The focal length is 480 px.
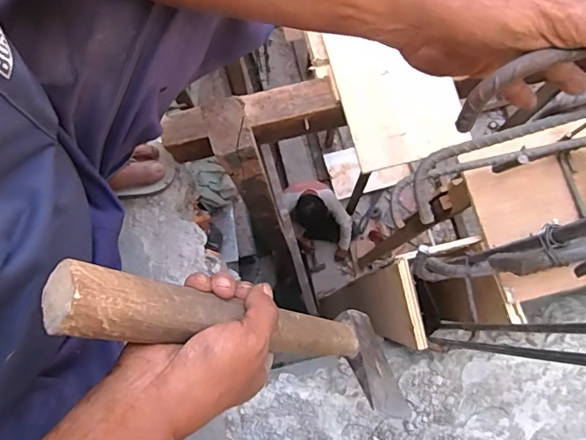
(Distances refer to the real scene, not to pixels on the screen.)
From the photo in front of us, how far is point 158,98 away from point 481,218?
0.40 metres

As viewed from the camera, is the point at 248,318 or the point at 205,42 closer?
the point at 248,318

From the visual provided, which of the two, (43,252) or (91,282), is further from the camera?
(43,252)

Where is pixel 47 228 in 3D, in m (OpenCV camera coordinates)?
(-0.157, 0.005, 0.304)

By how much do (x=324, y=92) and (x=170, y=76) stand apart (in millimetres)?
296

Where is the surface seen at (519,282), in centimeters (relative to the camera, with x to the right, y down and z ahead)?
(26.5, 7.3, 55.8)

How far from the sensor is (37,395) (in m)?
0.35

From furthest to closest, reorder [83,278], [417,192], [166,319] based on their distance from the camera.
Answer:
[417,192]
[166,319]
[83,278]

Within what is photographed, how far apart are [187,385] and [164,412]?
0.02 metres

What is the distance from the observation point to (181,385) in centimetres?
27.5

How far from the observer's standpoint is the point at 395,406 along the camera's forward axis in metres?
0.44

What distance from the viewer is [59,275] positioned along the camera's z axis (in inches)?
10.26

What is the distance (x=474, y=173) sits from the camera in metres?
0.58

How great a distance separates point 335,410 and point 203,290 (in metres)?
0.40

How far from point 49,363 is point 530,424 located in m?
0.58

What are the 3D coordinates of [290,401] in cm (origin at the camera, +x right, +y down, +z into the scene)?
(-0.4, 25.0, 65.7)

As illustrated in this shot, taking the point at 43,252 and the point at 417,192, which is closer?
the point at 43,252

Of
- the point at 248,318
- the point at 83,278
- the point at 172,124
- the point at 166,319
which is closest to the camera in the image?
the point at 83,278

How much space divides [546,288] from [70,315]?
51.1cm

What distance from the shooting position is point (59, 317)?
250mm

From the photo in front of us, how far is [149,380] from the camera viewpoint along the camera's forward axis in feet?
0.92

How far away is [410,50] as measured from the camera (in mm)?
298

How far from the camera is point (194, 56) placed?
0.40 m
